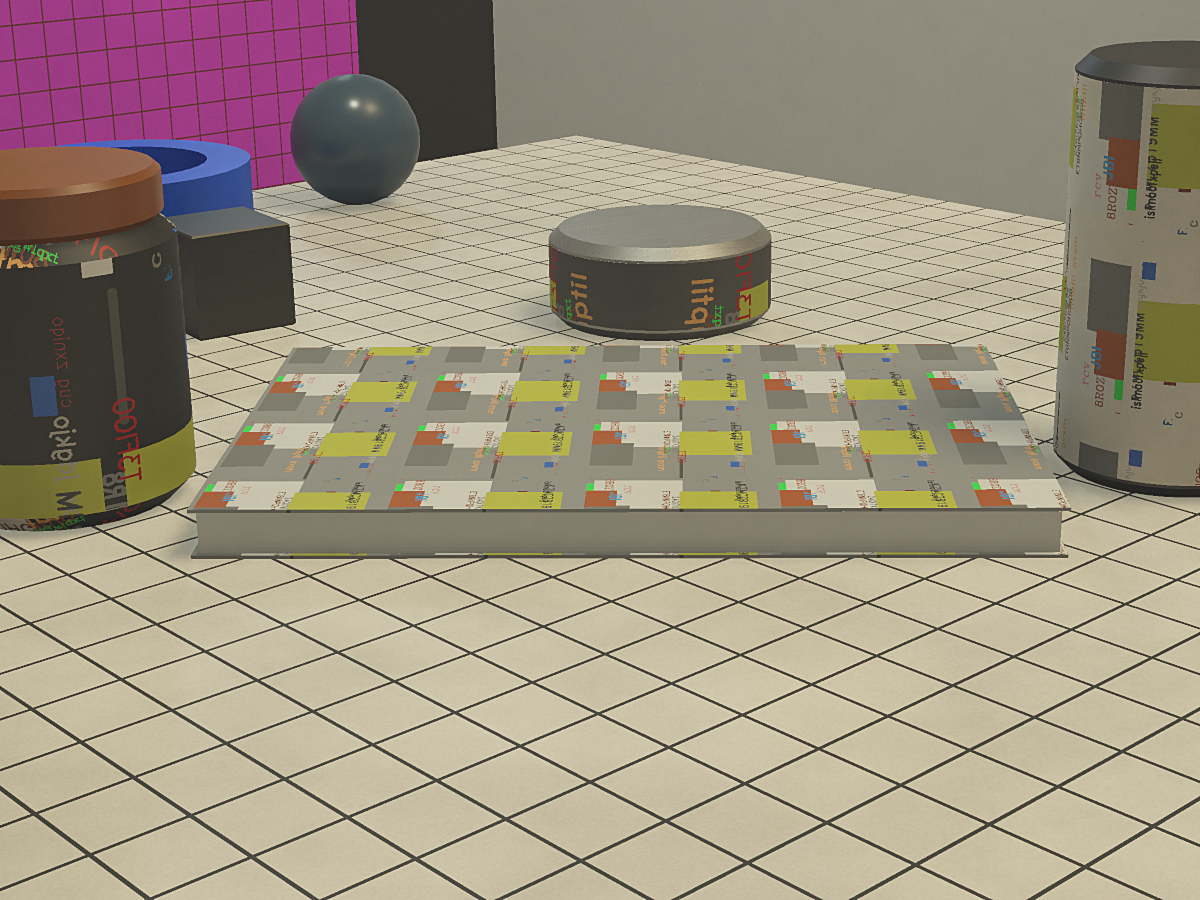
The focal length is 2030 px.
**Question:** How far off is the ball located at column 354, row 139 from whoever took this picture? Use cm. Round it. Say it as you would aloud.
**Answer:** Ninety-five centimetres.

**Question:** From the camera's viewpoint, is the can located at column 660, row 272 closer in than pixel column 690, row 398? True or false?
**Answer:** False.

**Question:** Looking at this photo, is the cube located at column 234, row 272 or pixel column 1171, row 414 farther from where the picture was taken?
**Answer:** The cube located at column 234, row 272.

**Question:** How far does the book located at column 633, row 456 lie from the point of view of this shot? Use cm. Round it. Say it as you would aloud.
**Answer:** Fifty-eight centimetres.

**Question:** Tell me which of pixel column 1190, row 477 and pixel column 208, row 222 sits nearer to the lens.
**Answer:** Pixel column 1190, row 477.

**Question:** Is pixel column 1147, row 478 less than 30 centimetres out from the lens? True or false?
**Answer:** False.

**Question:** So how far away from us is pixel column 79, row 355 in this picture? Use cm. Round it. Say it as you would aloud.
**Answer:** Fifty-five centimetres.

